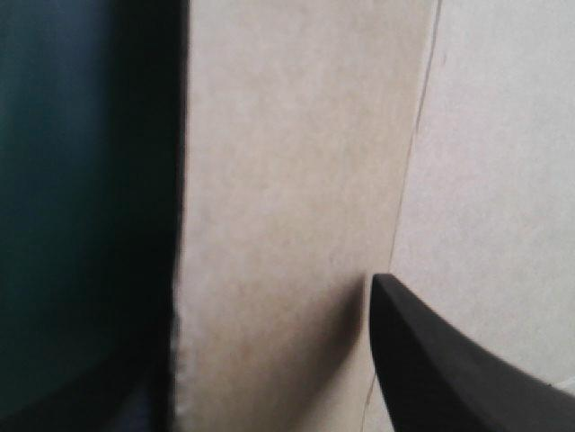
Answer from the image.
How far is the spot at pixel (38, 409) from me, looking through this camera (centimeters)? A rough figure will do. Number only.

7

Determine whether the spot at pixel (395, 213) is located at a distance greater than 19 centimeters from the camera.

No

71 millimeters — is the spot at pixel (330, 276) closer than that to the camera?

No

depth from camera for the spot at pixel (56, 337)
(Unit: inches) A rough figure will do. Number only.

4

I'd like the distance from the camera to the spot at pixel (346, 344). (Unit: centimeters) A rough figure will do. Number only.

12

